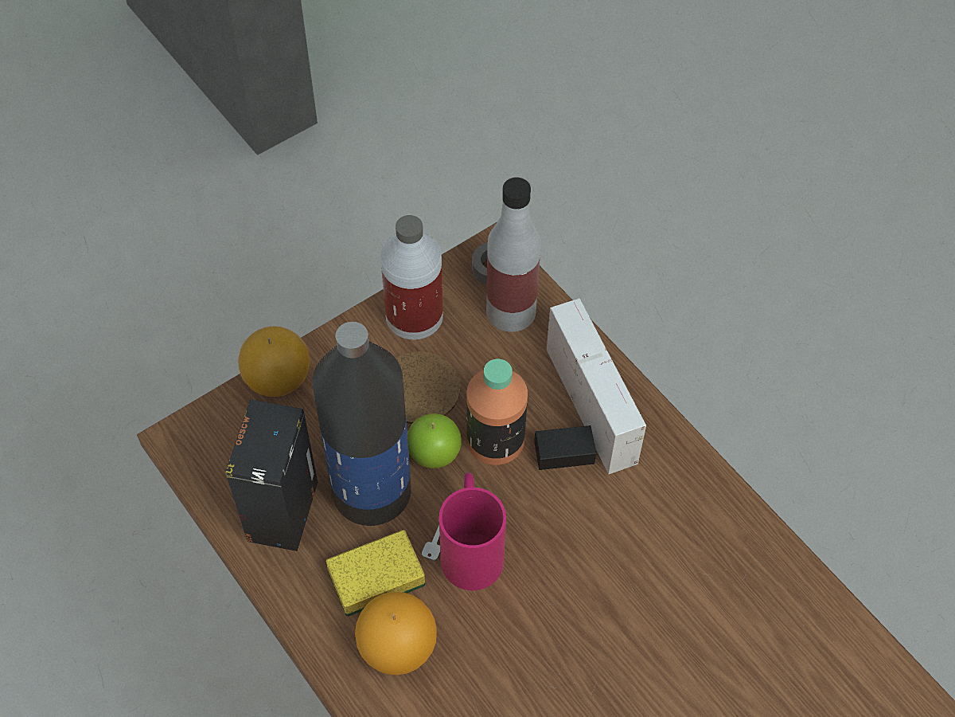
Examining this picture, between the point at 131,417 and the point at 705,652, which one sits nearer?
the point at 705,652

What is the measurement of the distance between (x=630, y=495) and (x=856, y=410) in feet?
3.543

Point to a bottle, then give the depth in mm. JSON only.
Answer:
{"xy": [412, 280], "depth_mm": 1539}

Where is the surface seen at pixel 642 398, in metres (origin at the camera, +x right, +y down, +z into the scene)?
(0.192, 0.047, 1.597)

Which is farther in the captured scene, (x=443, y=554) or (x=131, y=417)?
(x=131, y=417)

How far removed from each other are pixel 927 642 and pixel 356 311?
3.854 ft

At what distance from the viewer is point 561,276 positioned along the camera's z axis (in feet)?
8.645

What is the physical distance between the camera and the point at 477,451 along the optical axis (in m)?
1.537

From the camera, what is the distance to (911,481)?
2.401 metres

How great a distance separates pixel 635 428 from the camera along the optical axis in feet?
4.834

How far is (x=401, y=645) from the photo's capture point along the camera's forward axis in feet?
4.466

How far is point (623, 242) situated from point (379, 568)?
53.78 inches

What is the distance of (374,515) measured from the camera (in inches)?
58.51

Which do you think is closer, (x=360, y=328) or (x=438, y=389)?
(x=360, y=328)

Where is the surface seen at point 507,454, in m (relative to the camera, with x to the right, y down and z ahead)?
(0.033, 0.107, 1.534)

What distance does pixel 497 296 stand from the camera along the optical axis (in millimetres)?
1595

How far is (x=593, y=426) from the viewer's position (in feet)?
5.055

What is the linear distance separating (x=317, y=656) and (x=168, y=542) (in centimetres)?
97.3
